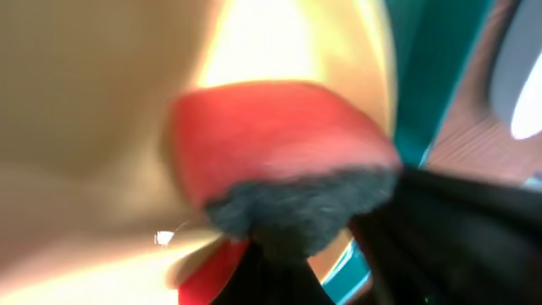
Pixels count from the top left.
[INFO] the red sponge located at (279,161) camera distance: 7.0 centimeters
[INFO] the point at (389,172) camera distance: 7.0 centimeters
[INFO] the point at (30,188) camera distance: 6.2 centimeters
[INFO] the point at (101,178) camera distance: 7.0 centimeters
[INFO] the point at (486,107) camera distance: 17.0 centimeters
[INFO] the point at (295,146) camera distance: 7.1 centimeters
